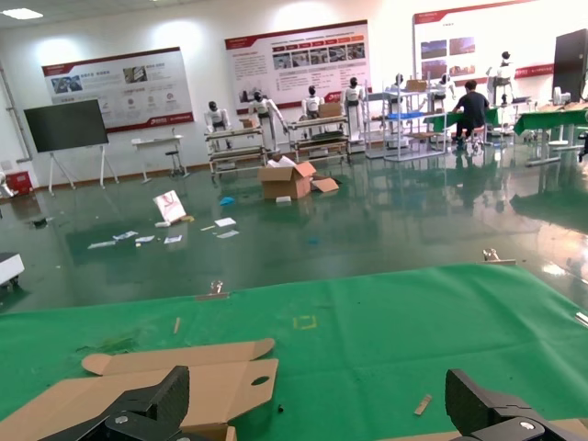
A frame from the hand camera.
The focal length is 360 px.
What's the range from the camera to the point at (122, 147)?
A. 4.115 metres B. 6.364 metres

B

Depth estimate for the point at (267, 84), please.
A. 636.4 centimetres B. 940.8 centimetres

A

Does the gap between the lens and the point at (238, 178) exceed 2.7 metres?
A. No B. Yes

B

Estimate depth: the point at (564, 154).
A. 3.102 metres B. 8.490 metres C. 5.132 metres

C

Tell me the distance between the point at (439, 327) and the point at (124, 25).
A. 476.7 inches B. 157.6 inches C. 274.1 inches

C

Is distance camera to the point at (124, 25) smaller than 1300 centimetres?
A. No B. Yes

B

